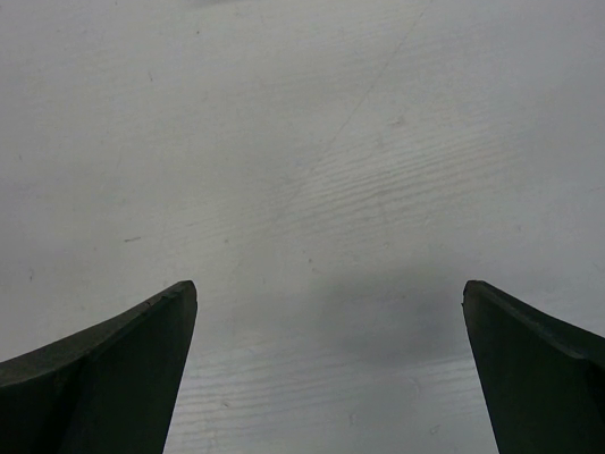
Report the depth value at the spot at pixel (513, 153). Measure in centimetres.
It's 20.0 cm away.
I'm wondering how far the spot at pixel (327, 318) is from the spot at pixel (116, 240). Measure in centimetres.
Approximately 11.7 cm.
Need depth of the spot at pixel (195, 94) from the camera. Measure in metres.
0.232 m or so.
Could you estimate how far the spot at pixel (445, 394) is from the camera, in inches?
Somewhere near 8.0 in.
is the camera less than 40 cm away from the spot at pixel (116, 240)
yes
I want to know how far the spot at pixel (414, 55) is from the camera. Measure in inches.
Maybe 8.3 in.
